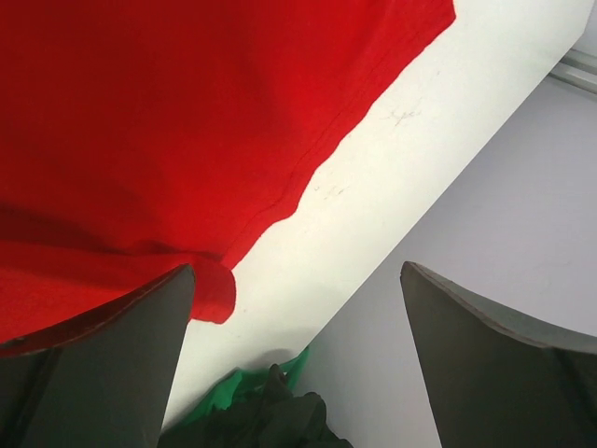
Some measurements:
Operator: Is point (577, 399) located more distant from the camera compared to point (465, 201)? Reply YES or NO.
Robot: NO
Operator: Camera-to-point (94, 315) range in meters?
Robot: 0.092 meters
Operator: Compare the depth of point (234, 167) and point (427, 49). Which is farther?
Robot: Point (427, 49)
Operator: Judging from the image, how far is point (427, 49) from point (234, 167) in meters?
Robot: 0.151 meters
Operator: camera to point (552, 300) longer than camera to point (123, 271)? Reply YES or NO.
Robot: YES
Operator: What's the distance between point (577, 399) and point (123, 271) in meters?
Robot: 0.171 meters
